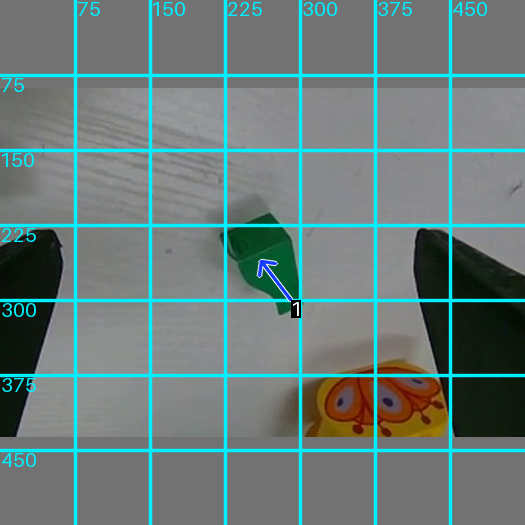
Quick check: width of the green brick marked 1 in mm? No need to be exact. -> 19 millimetres
